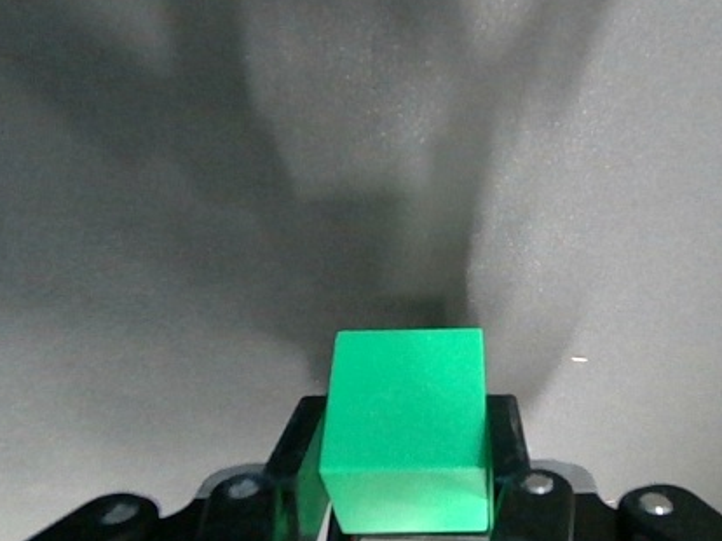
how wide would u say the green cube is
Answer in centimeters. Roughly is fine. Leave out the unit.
3
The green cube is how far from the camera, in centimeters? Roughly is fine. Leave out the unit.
14
